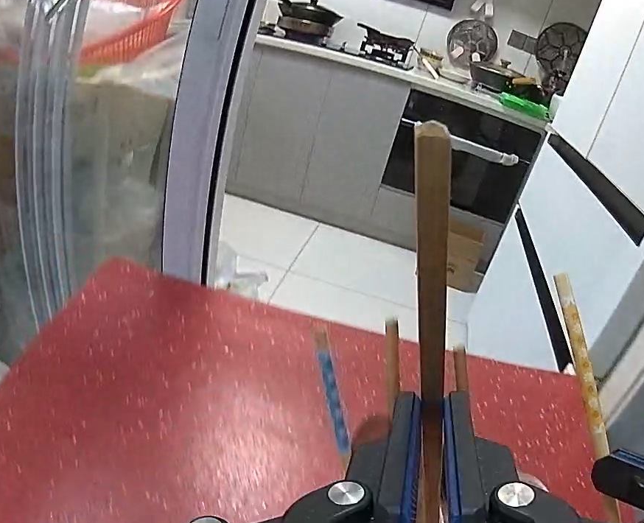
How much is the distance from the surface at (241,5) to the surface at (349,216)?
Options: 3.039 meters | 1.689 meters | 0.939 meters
1.689 meters
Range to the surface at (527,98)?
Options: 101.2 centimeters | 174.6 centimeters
174.6 centimeters
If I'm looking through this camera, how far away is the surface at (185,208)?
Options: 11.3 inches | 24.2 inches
24.2 inches
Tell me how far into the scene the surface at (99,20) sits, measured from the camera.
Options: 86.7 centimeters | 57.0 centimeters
57.0 centimeters
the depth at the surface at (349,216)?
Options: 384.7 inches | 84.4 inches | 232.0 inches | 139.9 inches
84.4 inches
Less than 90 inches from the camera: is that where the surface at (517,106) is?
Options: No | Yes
Yes
